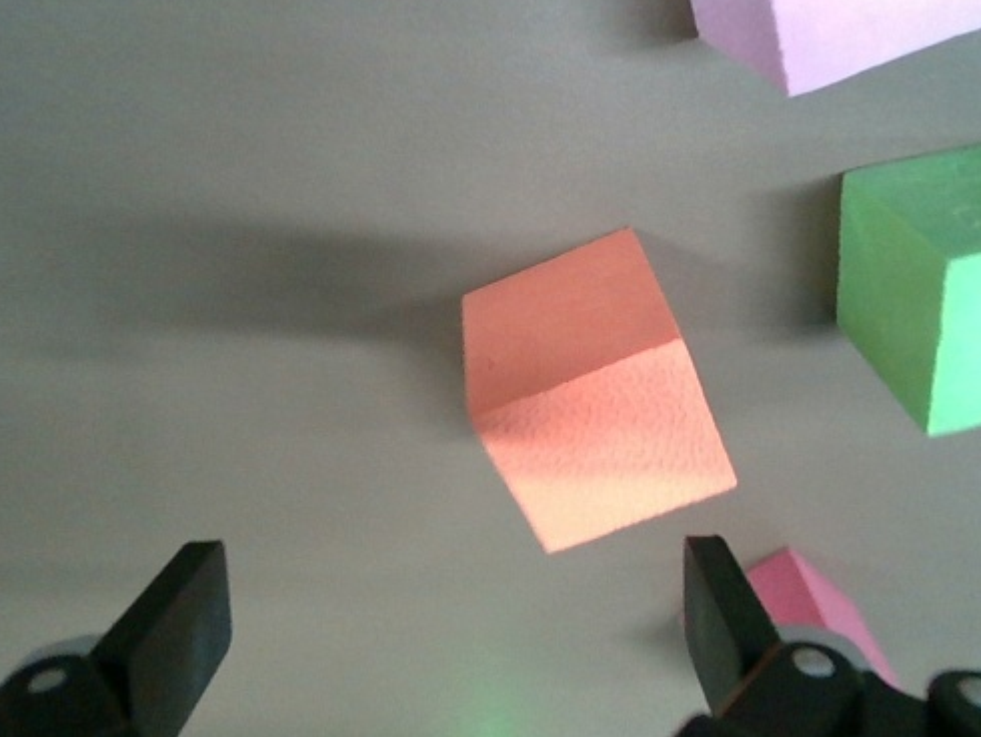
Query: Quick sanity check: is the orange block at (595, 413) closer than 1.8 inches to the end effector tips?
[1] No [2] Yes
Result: 1
